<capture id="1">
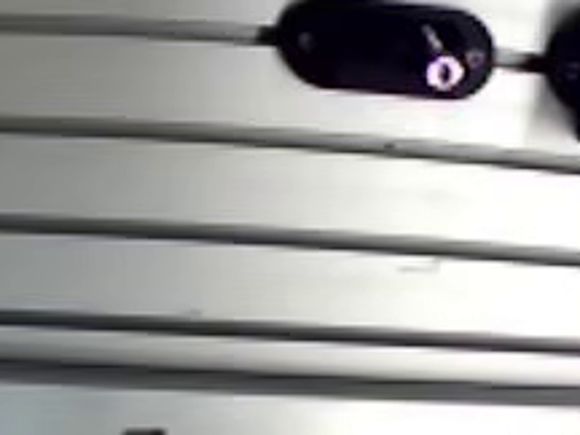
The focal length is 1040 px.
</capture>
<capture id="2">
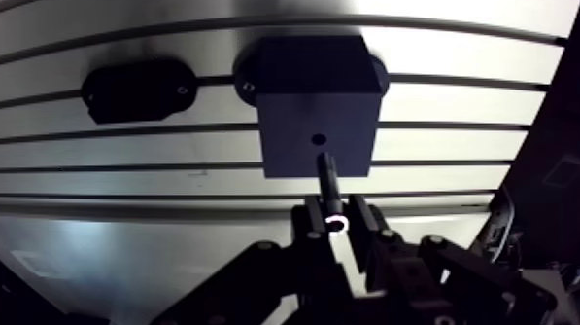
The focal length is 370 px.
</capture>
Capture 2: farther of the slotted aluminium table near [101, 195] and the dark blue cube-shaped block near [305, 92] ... The slotted aluminium table
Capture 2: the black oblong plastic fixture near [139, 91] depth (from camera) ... 27cm
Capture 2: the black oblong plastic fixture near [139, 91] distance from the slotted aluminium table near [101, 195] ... 19cm
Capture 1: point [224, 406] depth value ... 52cm
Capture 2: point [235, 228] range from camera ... 42cm
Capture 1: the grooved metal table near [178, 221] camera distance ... 51cm
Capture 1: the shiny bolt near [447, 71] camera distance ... 45cm
